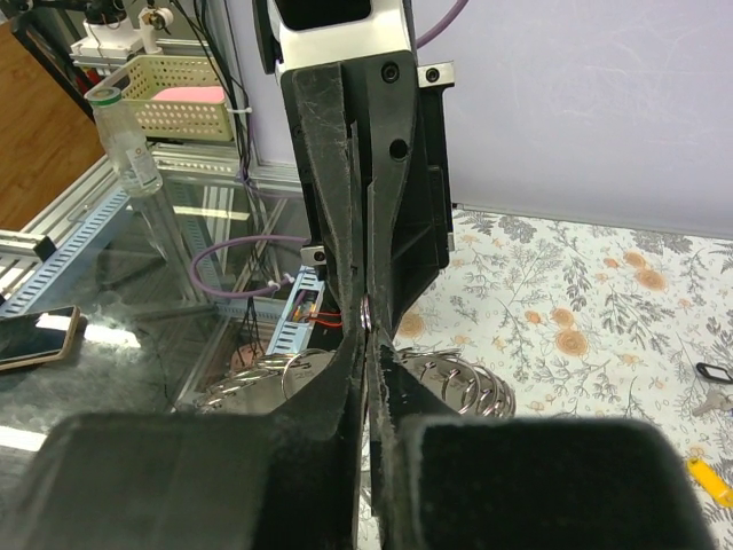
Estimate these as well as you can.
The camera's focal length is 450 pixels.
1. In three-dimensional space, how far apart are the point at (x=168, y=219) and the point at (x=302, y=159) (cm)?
59.9 centimeters.
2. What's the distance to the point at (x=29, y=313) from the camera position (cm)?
56.2 centimeters.
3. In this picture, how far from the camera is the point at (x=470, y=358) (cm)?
53.7 centimeters.
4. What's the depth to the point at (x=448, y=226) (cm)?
22.3 centimeters.
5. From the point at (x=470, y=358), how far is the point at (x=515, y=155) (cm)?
36.9 centimeters.
